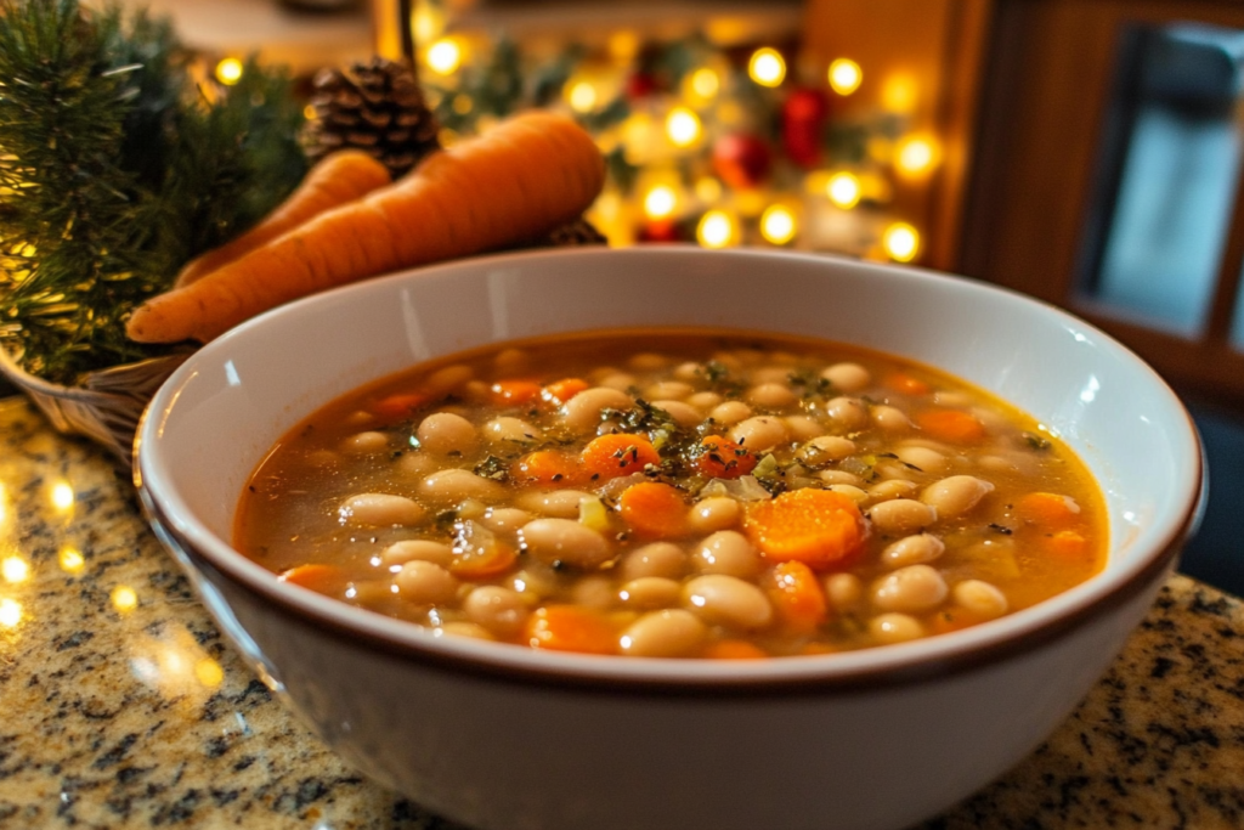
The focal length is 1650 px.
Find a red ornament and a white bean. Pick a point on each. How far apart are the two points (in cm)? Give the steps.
Red ornament: at (804, 124), depth ≈ 92.7 cm
White bean: at (565, 542), depth ≈ 35.2 cm
Offset across the image ≈ 22.2 cm
Depth offset = 92.7 - 35.2 = 57.5 cm
Distance = √(offset across the image² + depth offset²) = √(22.2² + 57.5²) = 61.6 cm
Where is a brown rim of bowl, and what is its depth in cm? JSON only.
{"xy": [740, 679], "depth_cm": 25.5}
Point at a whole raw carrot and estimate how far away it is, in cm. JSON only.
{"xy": [399, 224], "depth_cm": 43.6}
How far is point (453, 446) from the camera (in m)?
0.401
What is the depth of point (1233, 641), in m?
0.352
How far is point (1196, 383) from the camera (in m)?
0.928
